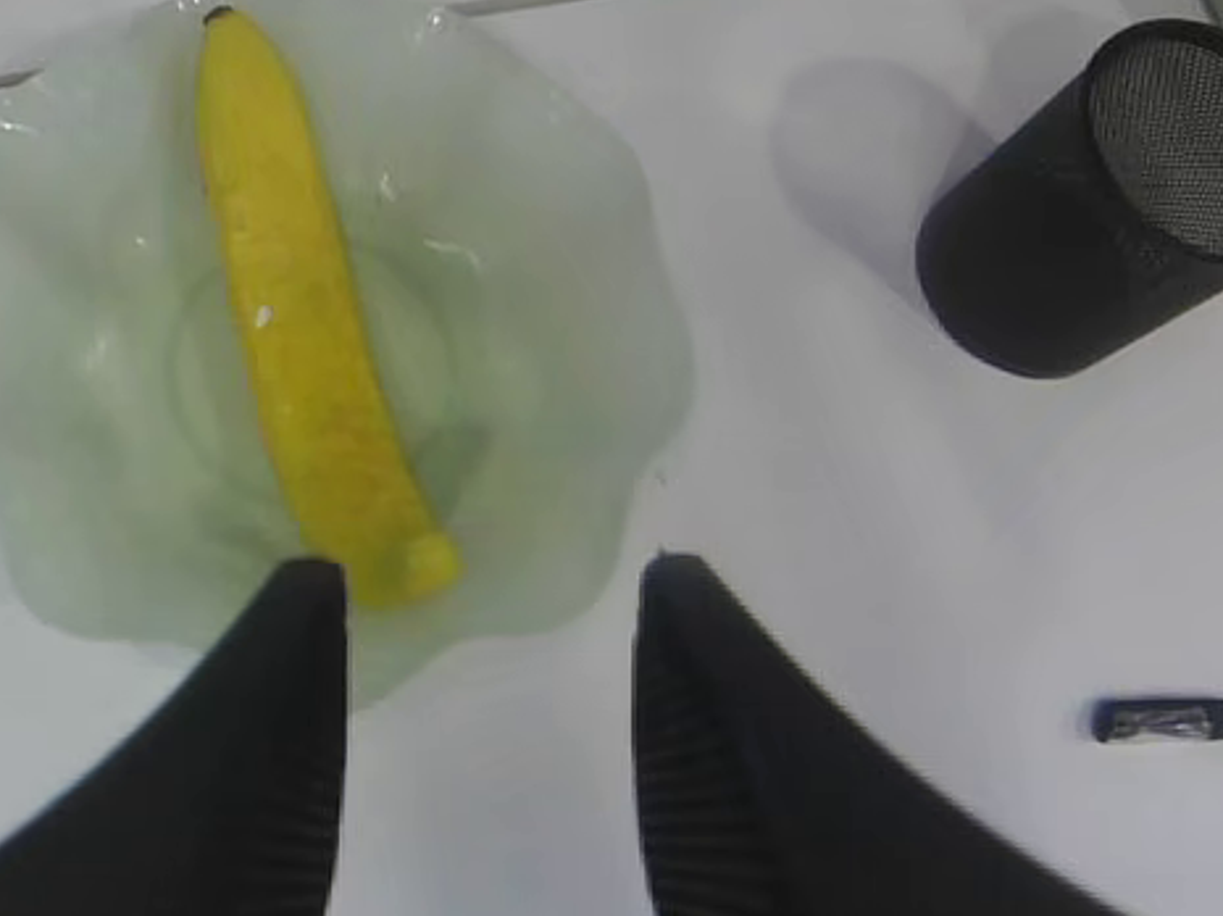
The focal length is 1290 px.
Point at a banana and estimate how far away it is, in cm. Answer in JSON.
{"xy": [330, 438], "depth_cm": 36.8}
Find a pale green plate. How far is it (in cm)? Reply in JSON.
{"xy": [74, 351], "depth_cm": 39.6}
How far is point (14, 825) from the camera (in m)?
0.355
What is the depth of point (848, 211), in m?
0.476
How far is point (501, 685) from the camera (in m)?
0.391
